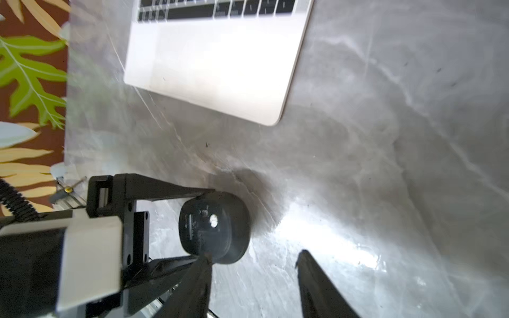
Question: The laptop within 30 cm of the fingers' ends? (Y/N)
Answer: Y

